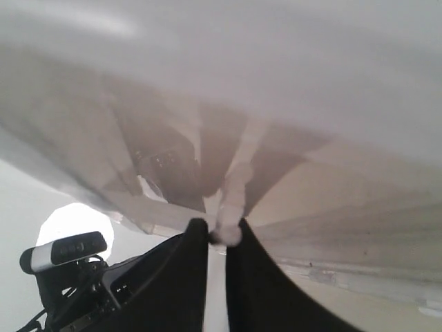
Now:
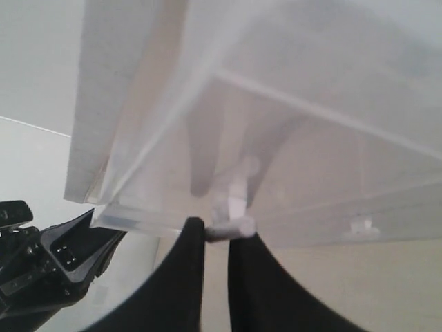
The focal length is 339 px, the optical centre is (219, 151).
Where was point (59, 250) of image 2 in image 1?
[118, 290]
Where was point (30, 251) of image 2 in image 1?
[94, 289]
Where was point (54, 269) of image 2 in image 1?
[113, 309]
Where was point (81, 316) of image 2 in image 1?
hidden
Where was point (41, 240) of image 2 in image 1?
[103, 279]
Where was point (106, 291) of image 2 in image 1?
hidden
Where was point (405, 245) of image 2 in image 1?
out of view
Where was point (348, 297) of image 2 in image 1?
out of view
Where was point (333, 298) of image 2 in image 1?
out of view
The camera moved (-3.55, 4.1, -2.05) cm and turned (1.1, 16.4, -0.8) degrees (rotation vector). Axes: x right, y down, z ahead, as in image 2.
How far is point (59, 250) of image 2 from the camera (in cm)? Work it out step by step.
Same point in image 1: (118, 290)
Lens distortion: small
With the camera's turn undone = (118, 290) rotated by (-1.1, -16.4, 0.8) degrees = (-5, 316)
Shift in y = 316 - 250 = 66 px
Pixels from centre = 316 - 151 = 165 px
Depth = (focal length · move down - pixels from centre · move ahead) / shift = (339 · 4.1 - 165 · (-2.05)) / 66 = (1389.9 - (-338.25)) / 66 = 1728.15 / 66 = 26.2 cm
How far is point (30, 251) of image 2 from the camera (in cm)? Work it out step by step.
Same point in image 1: (94, 289)
Lens distortion: small
With the camera's turn undone = (94, 289) rotated by (-1.1, -16.4, 0.8) degrees = (-38, 318)
Shift in x = -38 - 30 = -68 px
Pixels from centre = -38 - 219 = -257 px
Depth = (focal length · move right - pixels from centre · move ahead) / shift = (339 · (-3.55) - (-257) · (-2.05)) / (-68) = (-1203.45 - 526.85) / (-68) = -1730.3 / (-68) = 25.4 cm
